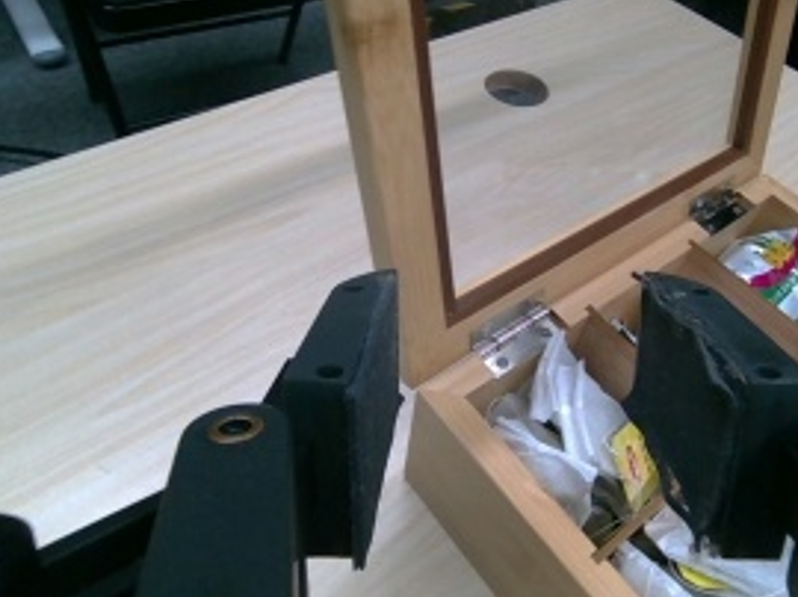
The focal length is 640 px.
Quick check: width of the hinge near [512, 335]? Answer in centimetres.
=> Roughly 1.9 centimetres.
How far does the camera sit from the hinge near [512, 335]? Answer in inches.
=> Roughly 9.7 inches.
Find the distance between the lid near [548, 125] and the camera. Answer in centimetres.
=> Roughly 23.1 centimetres.
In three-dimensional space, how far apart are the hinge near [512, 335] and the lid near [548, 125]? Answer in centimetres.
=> Roughly 7.9 centimetres.
